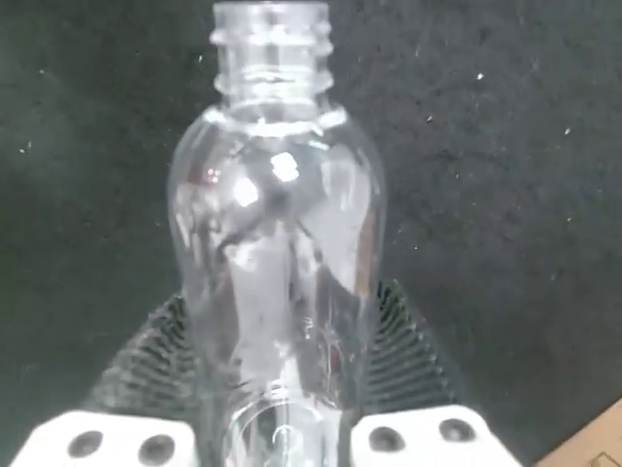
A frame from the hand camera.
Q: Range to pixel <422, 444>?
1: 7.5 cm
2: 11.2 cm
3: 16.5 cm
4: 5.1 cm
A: 1
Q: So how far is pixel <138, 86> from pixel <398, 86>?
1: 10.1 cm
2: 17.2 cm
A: 1
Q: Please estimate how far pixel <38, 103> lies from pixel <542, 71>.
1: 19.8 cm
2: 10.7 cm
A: 1
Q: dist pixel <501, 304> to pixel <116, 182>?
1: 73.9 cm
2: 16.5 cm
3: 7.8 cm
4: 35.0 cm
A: 2
